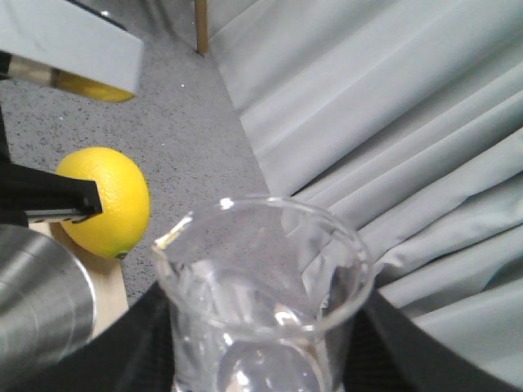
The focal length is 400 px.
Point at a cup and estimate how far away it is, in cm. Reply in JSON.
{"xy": [265, 277], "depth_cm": 12.4}
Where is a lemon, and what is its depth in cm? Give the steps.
Pixel: (111, 233)
Endpoints: (99, 147), (110, 257)
Span in the image = √((110 - 99)² + (257 - 147)²) = 111 px
Real span ≈ 8.2 cm
Distance from the camera = focal length · real span / span in the image = 400 · 8.2 / 111 = 29.5 cm
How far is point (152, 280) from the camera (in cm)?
37.1
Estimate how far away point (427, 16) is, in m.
0.602
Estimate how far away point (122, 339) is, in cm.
7.8
